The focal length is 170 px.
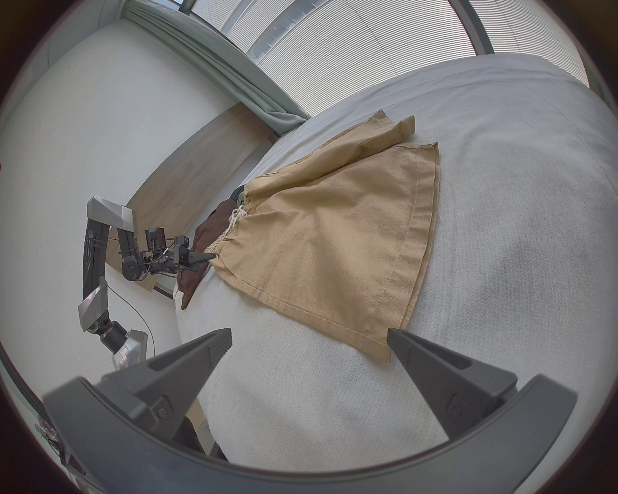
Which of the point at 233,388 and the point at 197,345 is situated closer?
the point at 197,345

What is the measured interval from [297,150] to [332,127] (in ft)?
0.510

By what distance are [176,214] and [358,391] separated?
1126mm

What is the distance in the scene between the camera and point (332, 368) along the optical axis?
0.116 m

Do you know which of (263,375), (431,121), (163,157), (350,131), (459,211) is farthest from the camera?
(163,157)

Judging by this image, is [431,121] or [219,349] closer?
[219,349]

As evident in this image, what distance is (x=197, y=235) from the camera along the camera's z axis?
581mm

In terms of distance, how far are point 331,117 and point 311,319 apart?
85.6 centimetres

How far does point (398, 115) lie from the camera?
27.5cm

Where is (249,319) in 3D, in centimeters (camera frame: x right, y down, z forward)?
(-8.3, 10.2, 21.8)

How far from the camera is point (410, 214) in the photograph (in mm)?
143

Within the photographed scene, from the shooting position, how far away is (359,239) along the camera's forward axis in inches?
6.77

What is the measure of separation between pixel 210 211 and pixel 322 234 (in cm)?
101.0

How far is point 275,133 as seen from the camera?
127.1 cm

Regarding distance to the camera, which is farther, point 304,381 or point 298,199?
point 298,199

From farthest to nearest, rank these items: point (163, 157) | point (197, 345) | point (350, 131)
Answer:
point (163, 157)
point (350, 131)
point (197, 345)

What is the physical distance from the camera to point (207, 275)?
1.495 ft

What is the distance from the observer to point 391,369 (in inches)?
3.54

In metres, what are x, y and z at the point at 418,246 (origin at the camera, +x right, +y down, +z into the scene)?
(0.092, -0.001, 0.123)

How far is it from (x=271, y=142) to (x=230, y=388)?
60.77 inches

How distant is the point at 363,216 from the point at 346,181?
67 mm

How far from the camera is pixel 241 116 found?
106.2cm

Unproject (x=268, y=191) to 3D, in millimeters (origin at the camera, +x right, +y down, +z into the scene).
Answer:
(-89, -128, 368)
